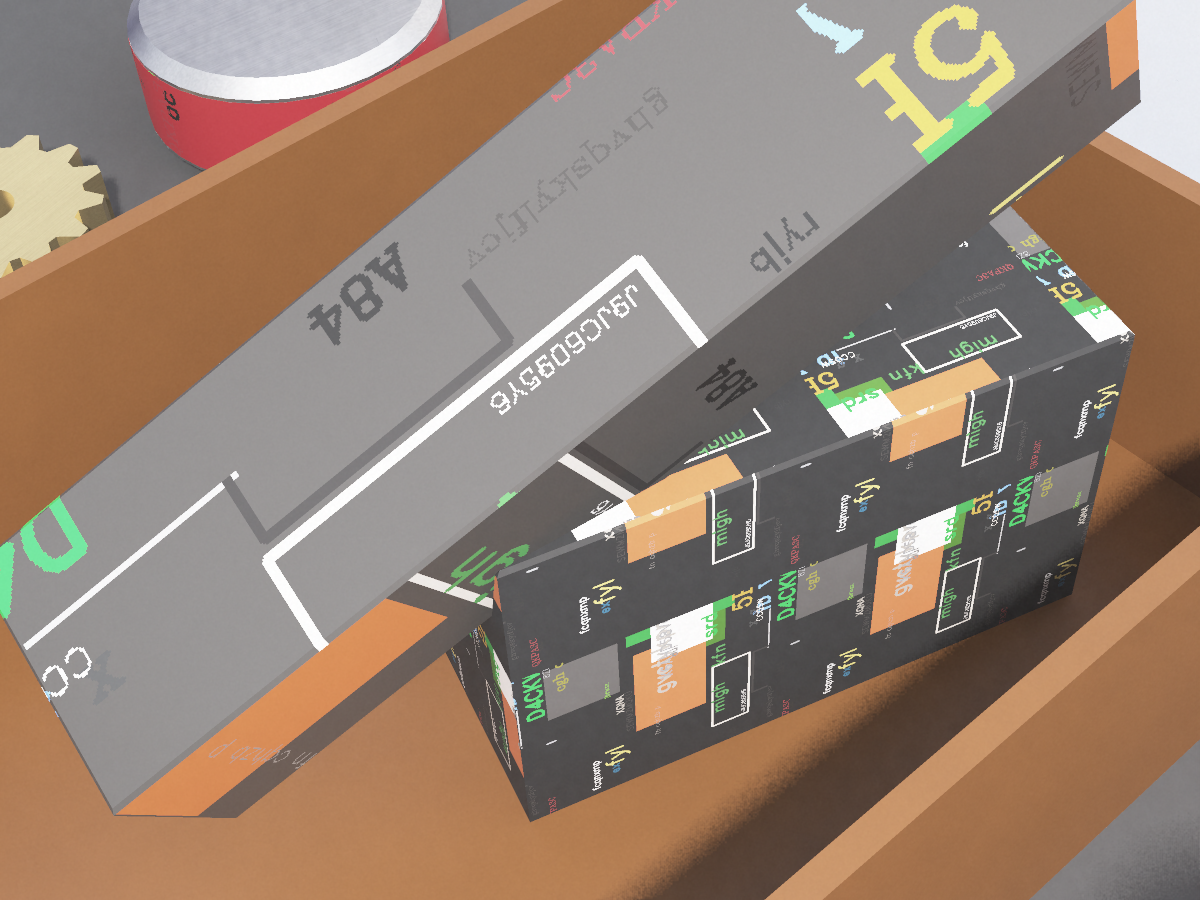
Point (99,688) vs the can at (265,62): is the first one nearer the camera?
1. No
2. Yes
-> 2
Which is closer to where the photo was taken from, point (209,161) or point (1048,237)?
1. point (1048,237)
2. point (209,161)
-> 1
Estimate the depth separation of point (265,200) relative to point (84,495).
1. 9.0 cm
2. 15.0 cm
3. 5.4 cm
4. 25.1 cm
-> 1
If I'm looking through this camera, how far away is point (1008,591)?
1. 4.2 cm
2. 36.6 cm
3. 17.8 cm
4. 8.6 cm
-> 2
